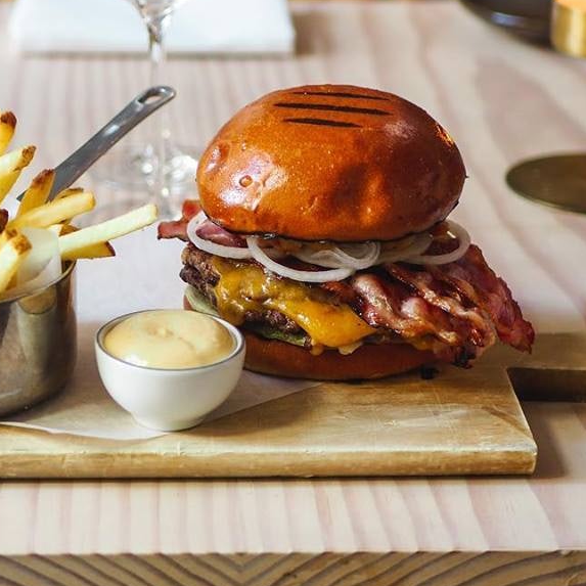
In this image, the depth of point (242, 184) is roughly 0.86 m.
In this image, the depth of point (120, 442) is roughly 0.80 m.
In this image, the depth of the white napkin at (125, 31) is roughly 1.32 m.
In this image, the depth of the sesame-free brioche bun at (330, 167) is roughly 0.84 m.
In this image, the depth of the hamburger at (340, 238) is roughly 0.84 m.
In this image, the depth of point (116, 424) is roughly 0.81 m.
